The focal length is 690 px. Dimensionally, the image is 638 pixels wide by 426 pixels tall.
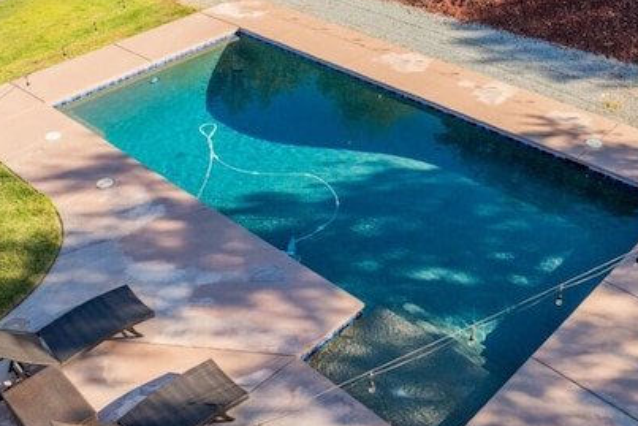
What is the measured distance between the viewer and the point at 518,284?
11944mm

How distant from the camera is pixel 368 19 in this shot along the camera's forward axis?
20068 mm

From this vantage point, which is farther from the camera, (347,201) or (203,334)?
(347,201)

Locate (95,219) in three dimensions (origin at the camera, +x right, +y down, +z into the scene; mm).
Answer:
(-4219, 119, 13360)

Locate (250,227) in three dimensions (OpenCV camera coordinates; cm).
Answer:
(-131, 28, 1357)

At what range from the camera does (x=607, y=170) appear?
13612mm

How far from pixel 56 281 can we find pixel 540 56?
41.9 ft

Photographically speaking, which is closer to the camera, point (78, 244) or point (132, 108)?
point (78, 244)

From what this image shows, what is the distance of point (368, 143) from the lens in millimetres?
15735

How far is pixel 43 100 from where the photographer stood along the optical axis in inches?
675

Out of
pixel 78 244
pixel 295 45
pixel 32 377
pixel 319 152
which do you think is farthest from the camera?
pixel 295 45

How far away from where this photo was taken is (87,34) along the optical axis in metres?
20.2

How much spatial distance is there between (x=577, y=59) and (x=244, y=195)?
9367 millimetres

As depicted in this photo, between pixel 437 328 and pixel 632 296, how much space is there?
10.4 ft

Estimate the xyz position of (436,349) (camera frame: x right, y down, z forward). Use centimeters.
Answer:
(184, 213, 1078)

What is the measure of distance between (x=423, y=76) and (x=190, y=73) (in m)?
6.25

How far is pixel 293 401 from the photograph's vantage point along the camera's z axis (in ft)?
32.0

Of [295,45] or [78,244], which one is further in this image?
[295,45]

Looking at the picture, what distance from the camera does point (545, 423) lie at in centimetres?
918

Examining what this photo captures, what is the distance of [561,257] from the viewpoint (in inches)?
489

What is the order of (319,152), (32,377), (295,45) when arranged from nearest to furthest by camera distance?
(32,377), (319,152), (295,45)

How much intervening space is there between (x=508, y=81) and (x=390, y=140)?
11.5 feet

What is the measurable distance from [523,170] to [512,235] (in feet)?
6.64
